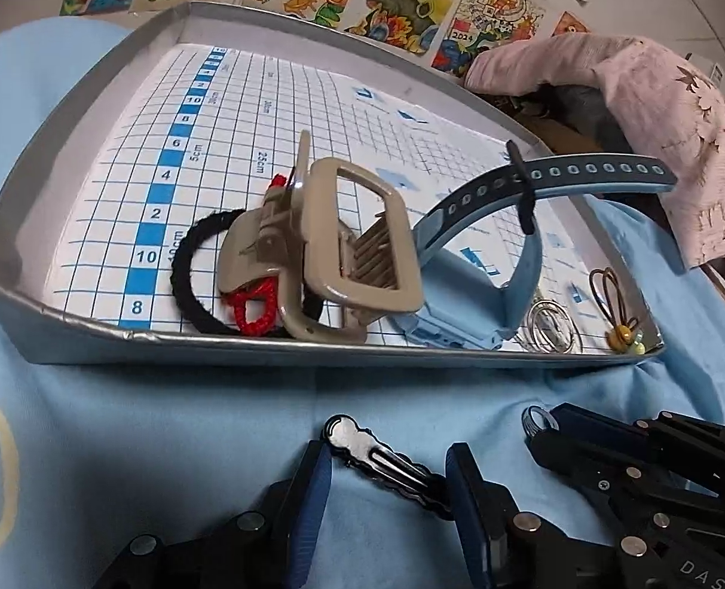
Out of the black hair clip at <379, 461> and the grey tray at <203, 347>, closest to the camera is the grey tray.
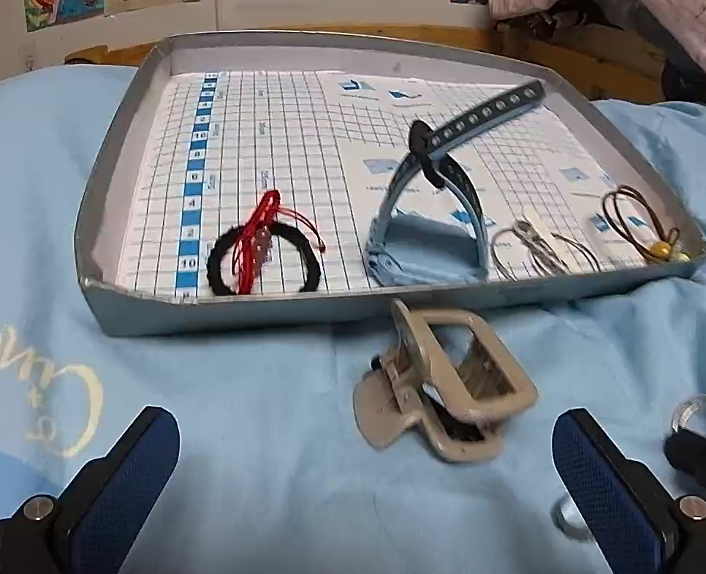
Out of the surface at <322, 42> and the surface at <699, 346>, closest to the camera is the surface at <699, 346>.
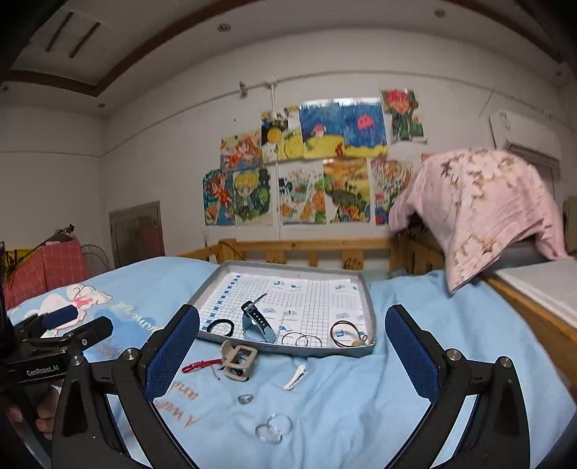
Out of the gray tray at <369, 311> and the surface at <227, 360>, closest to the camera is the surface at <227, 360>.
